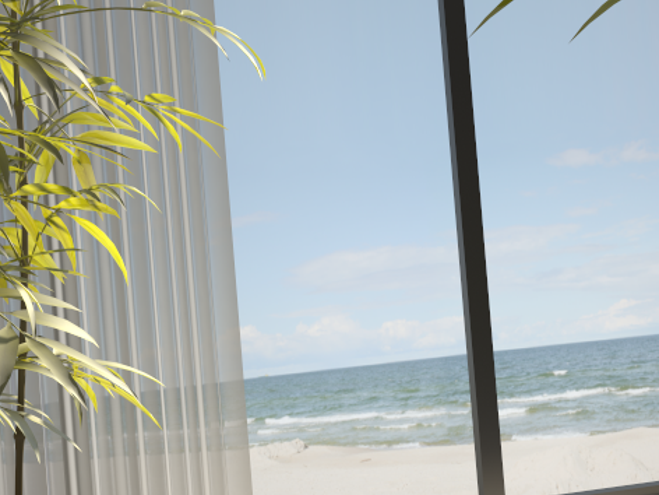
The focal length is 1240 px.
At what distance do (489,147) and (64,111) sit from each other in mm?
11387

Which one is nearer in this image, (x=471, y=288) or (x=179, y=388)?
(x=179, y=388)

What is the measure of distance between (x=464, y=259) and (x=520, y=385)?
10723 millimetres

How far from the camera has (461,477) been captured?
47.6 feet

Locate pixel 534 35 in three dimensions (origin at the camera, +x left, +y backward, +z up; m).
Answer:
(-2.47, -14.84, 2.55)

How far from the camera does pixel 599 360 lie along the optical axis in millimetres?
14607

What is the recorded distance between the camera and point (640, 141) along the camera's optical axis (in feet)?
48.3

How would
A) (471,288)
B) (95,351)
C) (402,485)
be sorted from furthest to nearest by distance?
(402,485)
(471,288)
(95,351)

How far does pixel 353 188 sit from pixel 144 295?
431 inches

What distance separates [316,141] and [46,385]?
11073mm

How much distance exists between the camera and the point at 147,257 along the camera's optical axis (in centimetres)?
375

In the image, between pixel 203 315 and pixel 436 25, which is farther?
pixel 436 25

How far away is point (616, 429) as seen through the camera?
1456 centimetres

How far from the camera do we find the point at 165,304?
378cm

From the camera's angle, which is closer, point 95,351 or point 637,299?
point 95,351

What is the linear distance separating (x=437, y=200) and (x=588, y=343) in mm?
2491

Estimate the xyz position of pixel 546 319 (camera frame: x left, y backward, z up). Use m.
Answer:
(-2.60, -14.64, -0.86)

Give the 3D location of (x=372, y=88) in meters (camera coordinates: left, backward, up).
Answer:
(-0.51, -14.74, 1.88)

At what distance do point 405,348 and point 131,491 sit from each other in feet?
35.9

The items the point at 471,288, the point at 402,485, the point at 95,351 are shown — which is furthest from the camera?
the point at 402,485

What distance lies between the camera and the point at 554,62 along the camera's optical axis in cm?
1482

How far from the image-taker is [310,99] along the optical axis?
14.6m

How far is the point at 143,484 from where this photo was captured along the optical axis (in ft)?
12.2
